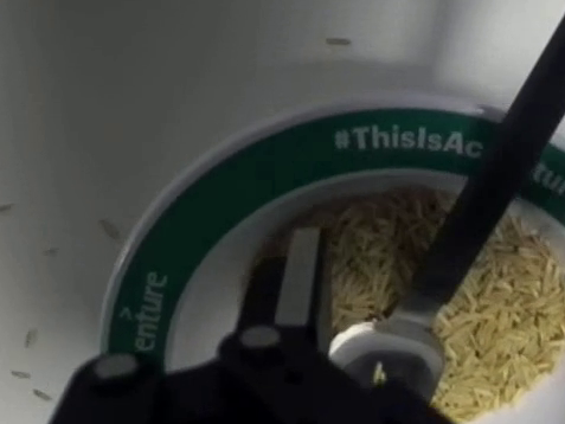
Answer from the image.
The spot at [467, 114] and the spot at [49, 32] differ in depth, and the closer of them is the spot at [467, 114].
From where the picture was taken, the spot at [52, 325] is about 28.8 cm away.
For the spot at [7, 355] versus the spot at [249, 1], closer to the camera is the spot at [249, 1].
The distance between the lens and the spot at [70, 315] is 28.6 cm.
